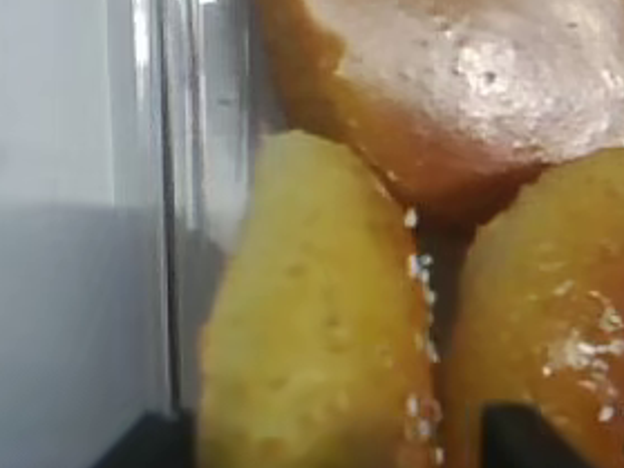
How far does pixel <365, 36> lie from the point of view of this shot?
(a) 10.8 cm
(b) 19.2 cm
(b)
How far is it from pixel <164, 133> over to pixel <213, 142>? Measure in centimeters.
0.9 cm.
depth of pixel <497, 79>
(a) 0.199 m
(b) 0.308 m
(a)
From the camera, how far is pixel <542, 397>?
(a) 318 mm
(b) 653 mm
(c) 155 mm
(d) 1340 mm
(c)
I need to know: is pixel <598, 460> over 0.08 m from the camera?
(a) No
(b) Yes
(b)
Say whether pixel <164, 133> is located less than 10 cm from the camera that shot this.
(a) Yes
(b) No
(b)
